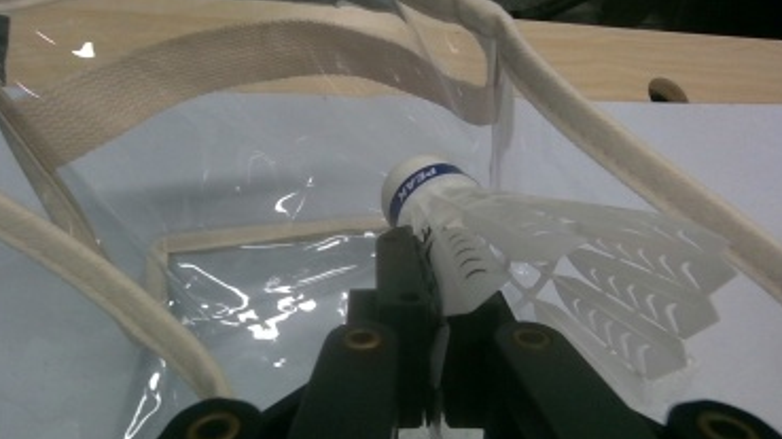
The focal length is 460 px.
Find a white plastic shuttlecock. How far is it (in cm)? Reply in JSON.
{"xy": [607, 272], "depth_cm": 10.7}
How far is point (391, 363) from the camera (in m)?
0.066
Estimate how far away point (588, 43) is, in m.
0.446
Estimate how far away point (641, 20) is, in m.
1.354
